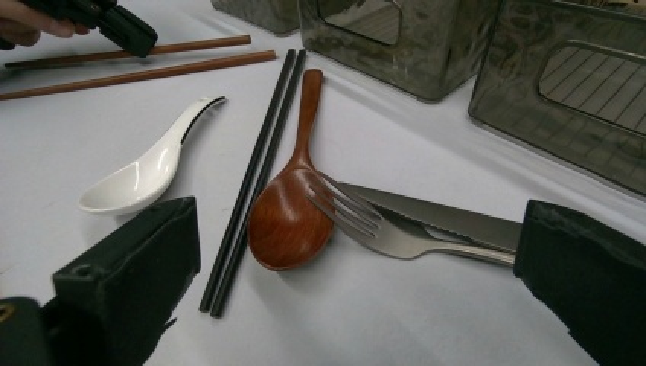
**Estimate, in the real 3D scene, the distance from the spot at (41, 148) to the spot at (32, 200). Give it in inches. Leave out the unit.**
2

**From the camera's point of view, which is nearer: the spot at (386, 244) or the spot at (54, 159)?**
spot at (386, 244)

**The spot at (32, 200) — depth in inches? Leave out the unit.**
8

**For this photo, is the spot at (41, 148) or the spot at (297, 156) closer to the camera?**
spot at (297, 156)

